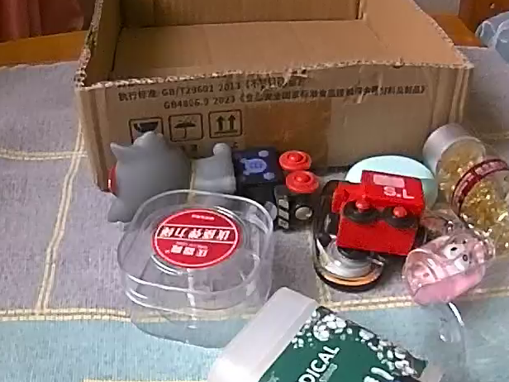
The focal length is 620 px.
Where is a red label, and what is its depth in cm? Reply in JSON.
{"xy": [198, 258], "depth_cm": 29.7}
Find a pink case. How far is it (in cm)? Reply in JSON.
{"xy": [447, 266], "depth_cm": 29.9}
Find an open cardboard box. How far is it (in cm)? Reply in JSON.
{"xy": [273, 92], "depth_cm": 36.0}
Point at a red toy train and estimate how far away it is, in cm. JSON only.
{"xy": [380, 208], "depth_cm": 31.7}
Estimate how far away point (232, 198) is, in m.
0.330
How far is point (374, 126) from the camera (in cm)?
37.9
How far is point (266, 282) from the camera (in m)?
0.311
